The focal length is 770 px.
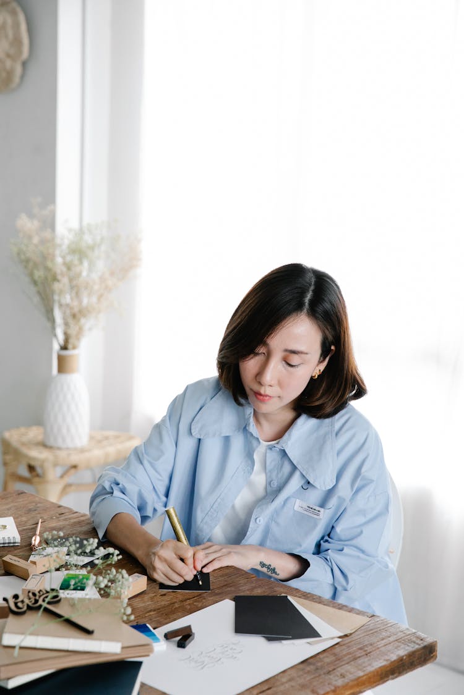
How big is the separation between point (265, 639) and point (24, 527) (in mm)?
646

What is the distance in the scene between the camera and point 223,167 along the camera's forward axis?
306 centimetres

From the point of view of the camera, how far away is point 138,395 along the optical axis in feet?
11.4

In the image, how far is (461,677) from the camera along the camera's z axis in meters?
2.55

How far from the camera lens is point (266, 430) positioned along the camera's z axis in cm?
177

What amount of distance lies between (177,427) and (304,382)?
13.1 inches

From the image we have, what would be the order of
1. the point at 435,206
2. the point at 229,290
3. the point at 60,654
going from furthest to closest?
the point at 229,290, the point at 435,206, the point at 60,654

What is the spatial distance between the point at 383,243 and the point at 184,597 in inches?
63.9

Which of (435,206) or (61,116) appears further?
(61,116)

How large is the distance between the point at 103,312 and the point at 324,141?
123 centimetres

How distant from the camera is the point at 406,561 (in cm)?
264

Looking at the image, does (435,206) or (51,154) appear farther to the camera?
(51,154)

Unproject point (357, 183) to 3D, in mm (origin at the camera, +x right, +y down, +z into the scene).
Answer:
(427, -561, 2641)

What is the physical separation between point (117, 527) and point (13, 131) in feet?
8.28

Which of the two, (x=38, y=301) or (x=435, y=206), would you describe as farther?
(x=38, y=301)

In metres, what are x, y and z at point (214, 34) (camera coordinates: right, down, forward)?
(-0.07, -1.23, 3.04)

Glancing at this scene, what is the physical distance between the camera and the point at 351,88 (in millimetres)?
2623

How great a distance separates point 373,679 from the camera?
1074 millimetres

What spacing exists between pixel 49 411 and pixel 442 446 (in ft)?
5.07

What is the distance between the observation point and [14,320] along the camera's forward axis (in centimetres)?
364

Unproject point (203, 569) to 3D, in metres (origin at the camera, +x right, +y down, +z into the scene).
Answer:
(-0.05, 0.41, 1.41)

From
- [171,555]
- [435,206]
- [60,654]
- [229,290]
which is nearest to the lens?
[60,654]

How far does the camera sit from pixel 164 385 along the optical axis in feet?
11.0
